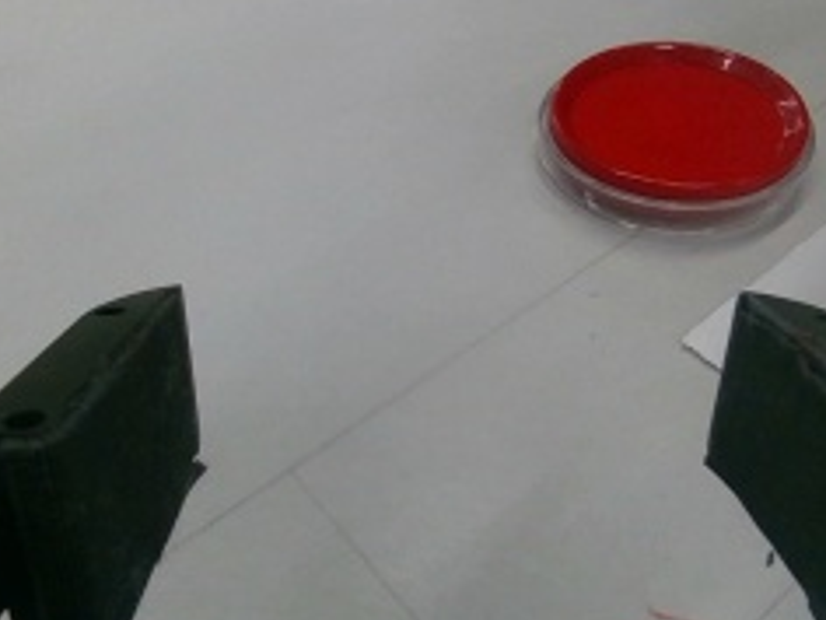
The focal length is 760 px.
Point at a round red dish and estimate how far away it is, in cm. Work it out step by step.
Position in the image: (677, 120)
Edges: (547, 122), (810, 122)
Size in the image = 810 - 547 = 263 px
Real size ≈ 7.6 cm
Distance = focal length × real size / size in the image = 760 × 7.6 / 263 = 22.0 cm
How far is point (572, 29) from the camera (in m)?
0.282
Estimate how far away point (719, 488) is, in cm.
16.8
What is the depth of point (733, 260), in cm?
20.9
